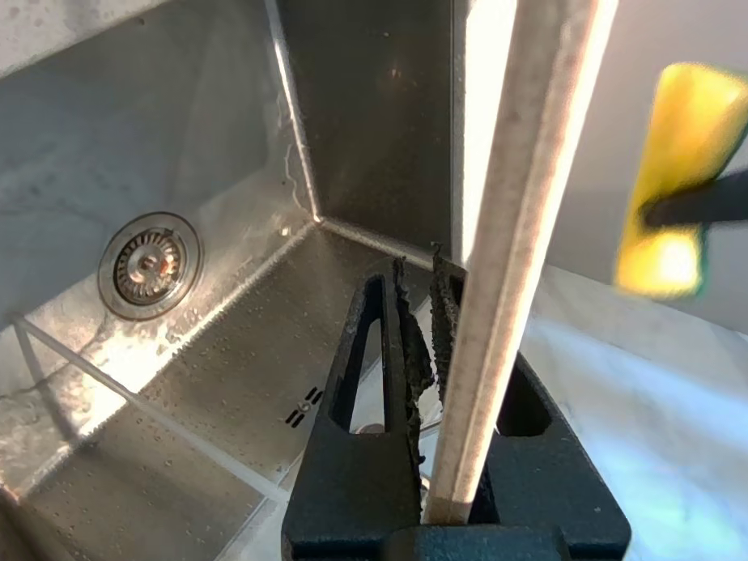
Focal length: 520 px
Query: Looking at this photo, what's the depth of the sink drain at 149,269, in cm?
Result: 52.7 cm
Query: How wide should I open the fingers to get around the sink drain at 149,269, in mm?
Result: 113 mm
